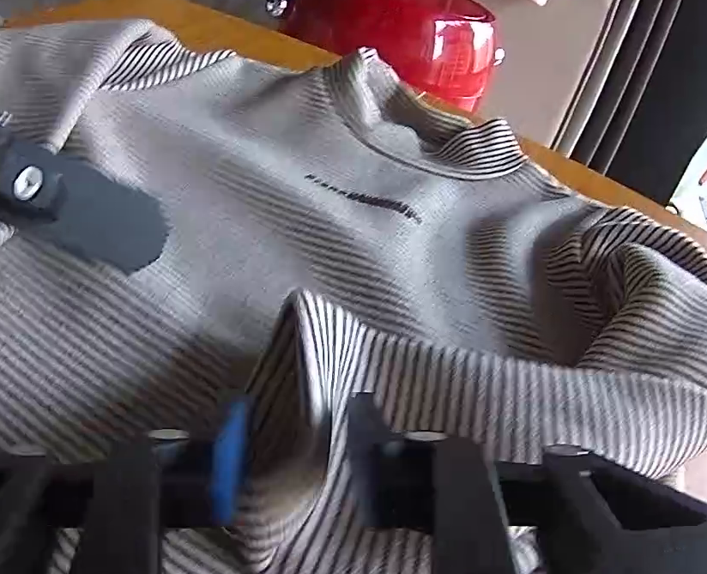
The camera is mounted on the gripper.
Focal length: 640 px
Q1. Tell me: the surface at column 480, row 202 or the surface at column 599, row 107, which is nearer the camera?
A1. Closer: the surface at column 480, row 202

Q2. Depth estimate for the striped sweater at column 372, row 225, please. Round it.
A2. The camera is 28 centimeters from the striped sweater at column 372, row 225.

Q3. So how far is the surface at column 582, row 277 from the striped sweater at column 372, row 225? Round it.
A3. Straight line: 10 centimeters.

